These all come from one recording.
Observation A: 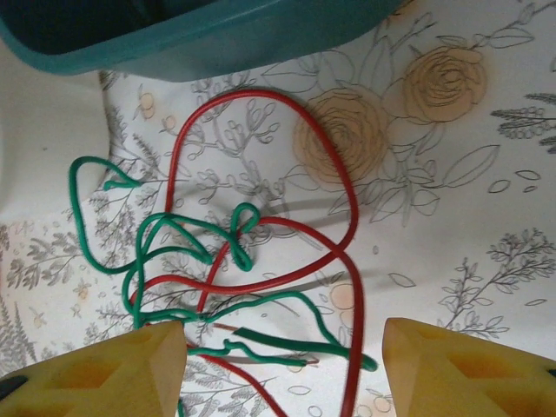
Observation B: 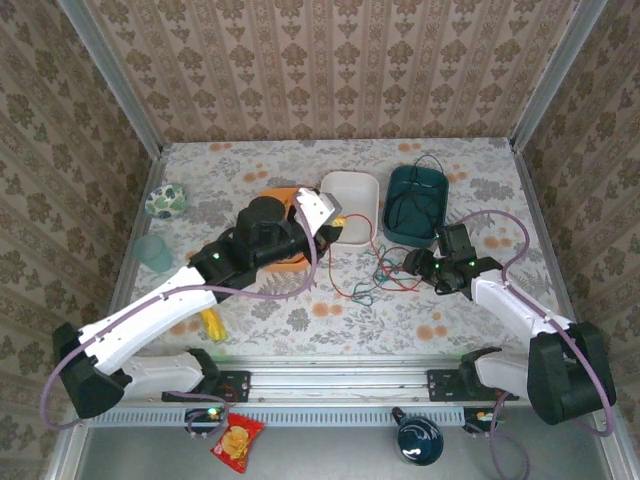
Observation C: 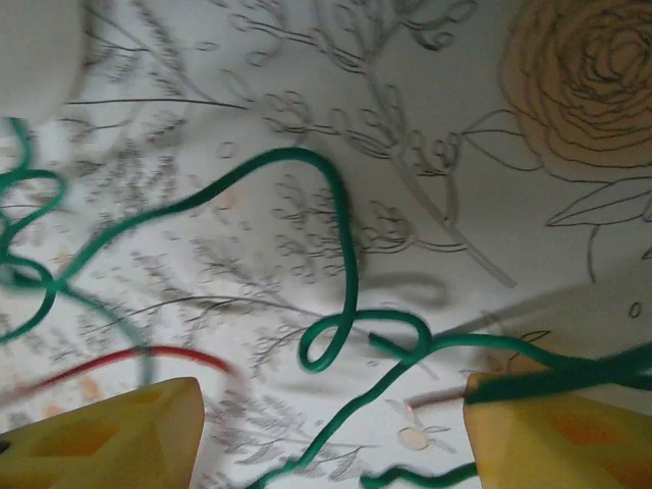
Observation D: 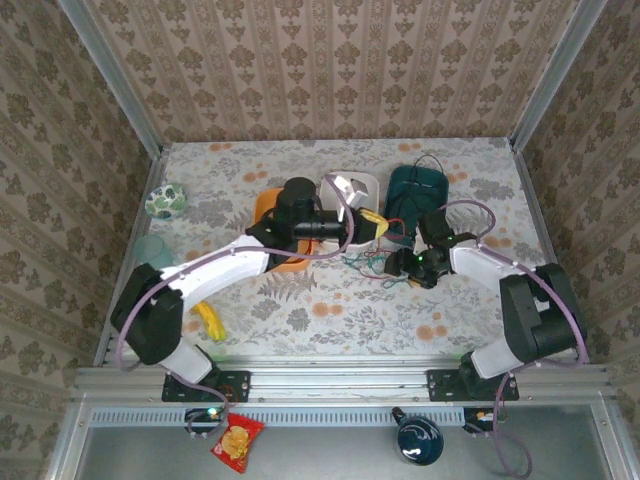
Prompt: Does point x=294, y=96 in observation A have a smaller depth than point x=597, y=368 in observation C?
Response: no

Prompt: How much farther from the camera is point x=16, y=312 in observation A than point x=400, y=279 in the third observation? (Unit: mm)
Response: 161 millimeters

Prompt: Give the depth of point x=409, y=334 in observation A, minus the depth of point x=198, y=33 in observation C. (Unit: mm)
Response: -22 millimeters

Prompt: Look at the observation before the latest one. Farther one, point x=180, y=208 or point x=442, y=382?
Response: point x=180, y=208

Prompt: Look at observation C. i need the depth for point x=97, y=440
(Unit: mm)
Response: 72 millimeters

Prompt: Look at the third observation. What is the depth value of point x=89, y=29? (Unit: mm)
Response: 116 millimeters

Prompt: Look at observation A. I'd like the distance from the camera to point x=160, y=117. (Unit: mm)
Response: 177 millimeters

